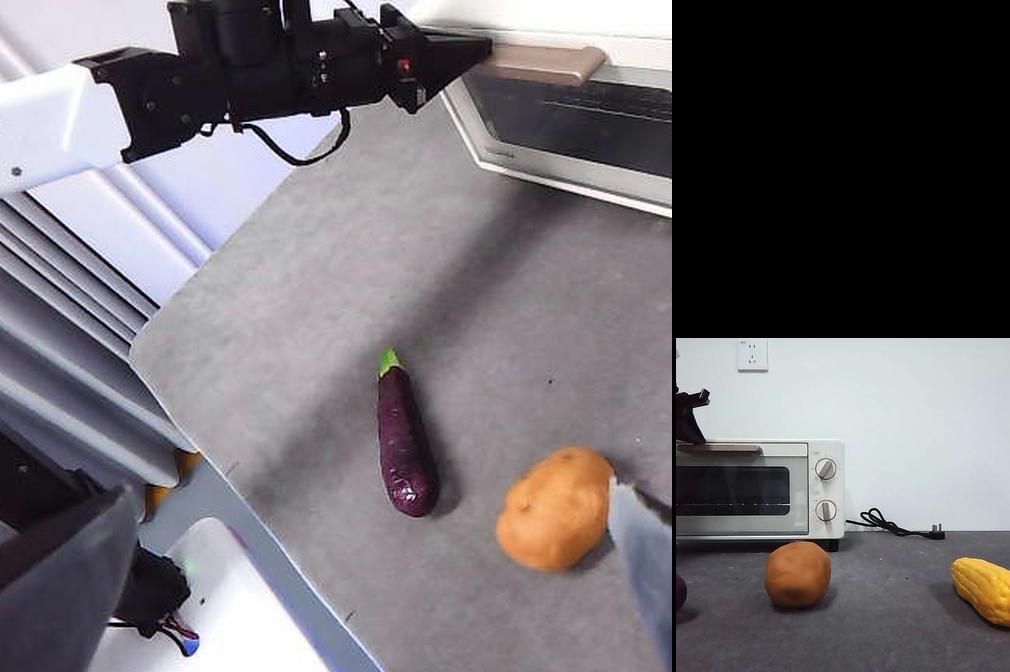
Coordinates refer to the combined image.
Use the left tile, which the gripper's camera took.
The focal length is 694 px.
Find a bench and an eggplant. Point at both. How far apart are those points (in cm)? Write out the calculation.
Bench: at (651, 356), depth ≈ 53.8 cm
Eggplant: at (404, 437), depth ≈ 57.3 cm
Gap in the image plane ≈ 20.1 cm
Depth gap = 57.3 - 53.8 = 3.5 cm
Distance = √(gap in the image plane² + depth gap²) = √(20.1² + 3.5²) = 20.4 cm
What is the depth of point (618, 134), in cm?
53.4
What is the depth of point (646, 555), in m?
0.105
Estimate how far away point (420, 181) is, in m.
0.805
